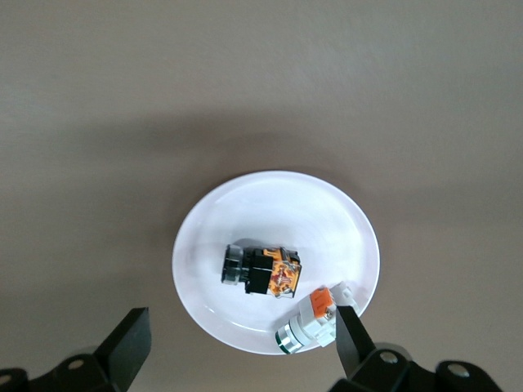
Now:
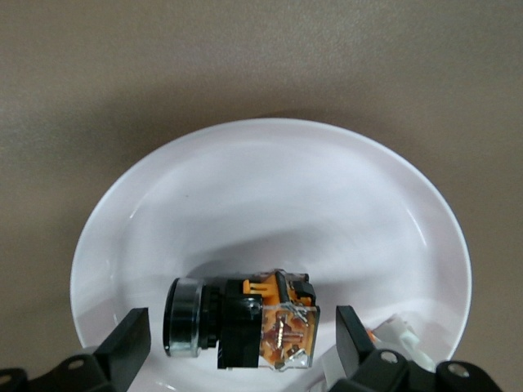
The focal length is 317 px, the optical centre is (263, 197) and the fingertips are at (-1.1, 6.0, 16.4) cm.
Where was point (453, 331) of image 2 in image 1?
[369, 290]
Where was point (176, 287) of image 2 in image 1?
[229, 248]
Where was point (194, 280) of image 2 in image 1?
[239, 246]
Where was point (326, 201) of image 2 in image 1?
[310, 212]
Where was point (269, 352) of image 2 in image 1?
[273, 286]
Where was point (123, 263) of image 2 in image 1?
[200, 233]
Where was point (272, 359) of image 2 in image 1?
[274, 291]
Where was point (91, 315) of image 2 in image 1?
[180, 256]
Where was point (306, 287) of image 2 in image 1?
[296, 257]
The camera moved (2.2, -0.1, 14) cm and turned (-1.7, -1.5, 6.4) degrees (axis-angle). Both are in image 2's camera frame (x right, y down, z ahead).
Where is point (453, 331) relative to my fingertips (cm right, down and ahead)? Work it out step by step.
In image 1: (369, 290)
Lens distortion: small
With the camera's turn undone = (369, 290) rotated by (1.7, 1.5, -6.4) degrees = (387, 268)
Shift in x = 387 - 453 = -66 px
Pixels from centre = 387 - 263 = 124 px
Depth = (focal length * move right - pixels from centre * move ahead) / shift = (317 * 2.2 - 124 * 14) / (-66) = (697.4 - 1736) / (-66) = -1038.6 / (-66) = 15.7 cm
Right of the camera ~ 9.5 cm
Down from the camera ~ 6.8 cm
Offset = (right, down, depth) - fingertips = (9.5, 6.8, 15.7) - (-1.1, 6.0, 16.4) = (10.6, 0.8, -0.7) cm
If I closed now, would that point be between the fingertips? no
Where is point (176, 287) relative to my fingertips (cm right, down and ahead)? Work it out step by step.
In image 1: (229, 248)
Lens distortion: small
With the camera's turn undone = (229, 248) rotated by (1.7, 1.5, -6.4) degrees = (243, 241)
Shift in x = 243 - 176 = 67 px
Pixels from centre = 243 - 263 = -20 px
Depth = (focal length * move right - pixels from centre * move ahead) / shift = (317 * 2.2 - (-20) * 14) / 67 = (697.4 - (-280)) / 67 = 977.4 / 67 = 14.6 cm
Right of the camera = (x - centre x) * depth / focal length = (176 - 263) * 14.6 / 317 = -4.0 cm
Down from the camera = (y - centre y) * depth / focal length = (287 - 197) * 14.6 / 317 = 4.1 cm
Offset = (right, down, depth) - fingertips = (-4.0, 4.1, 14.6) - (-1.1, 6.0, 16.4) = (-2.9, -1.9, -1.8) cm
If I closed now, would that point be between the fingertips? no
